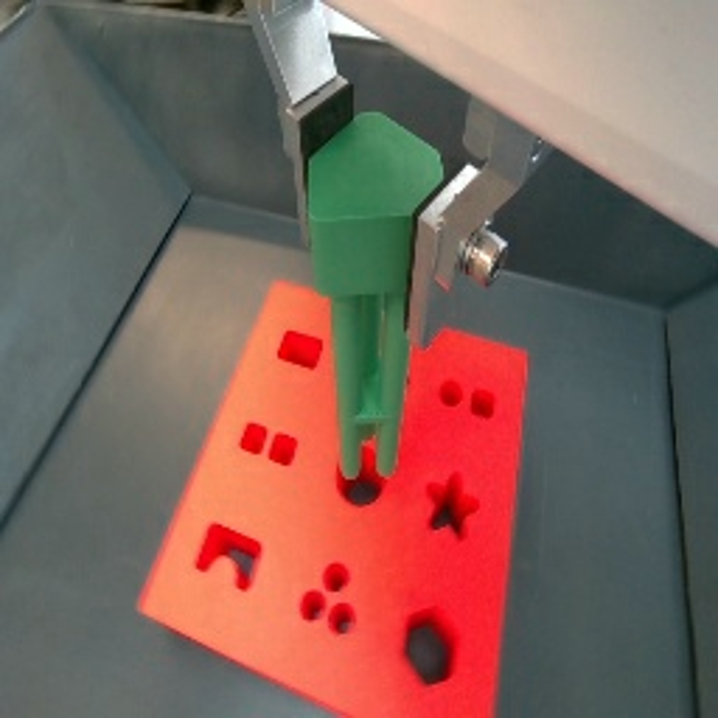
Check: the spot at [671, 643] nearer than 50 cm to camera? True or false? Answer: true
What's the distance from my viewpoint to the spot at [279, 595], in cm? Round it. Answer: 29 cm
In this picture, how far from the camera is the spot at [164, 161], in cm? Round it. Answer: 52 cm
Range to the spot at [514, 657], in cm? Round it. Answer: 31 cm
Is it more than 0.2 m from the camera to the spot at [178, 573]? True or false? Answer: true
